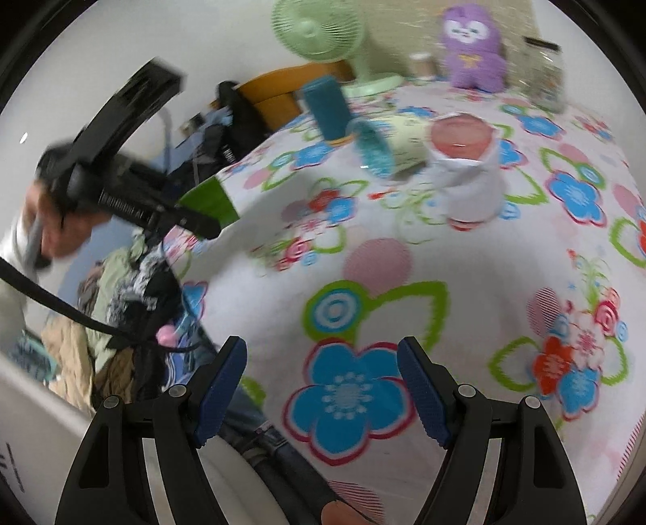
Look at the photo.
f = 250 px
> Quick check: how far is point 251,143 from the green cup at 210,199?
A) 947 millimeters
B) 1487 millimeters
A)
> Quick check: how far is point 330,318 from the white-and-pink cup at 464,170?
A) 146 millimeters
B) 209 millimeters
C) 299 millimeters
A)
> Quick check: how far is point 383,316 from the tablecloth at 384,263?
A) 46 millimeters
B) 80 millimeters
A)
> Quick check: how far is point 284,70 from point 403,425?
A) 512 millimeters
B) 994 millimeters
C) 1928 millimeters
B)
> Quick check: how far is point 373,225 from point 268,270?
A) 250 millimeters
B) 110 millimeters
C) 377 millimeters
D) 166 millimeters
B)
> What's the distance from my viewpoint to the tablecloth at 384,263?
A) 135 millimeters
B) 94 millimeters
C) 194 millimeters
C)
> Report the depth value at point 383,316.
A) 302 millimeters
B) 95 millimeters
C) 169 millimeters
D) 53 millimeters
C)
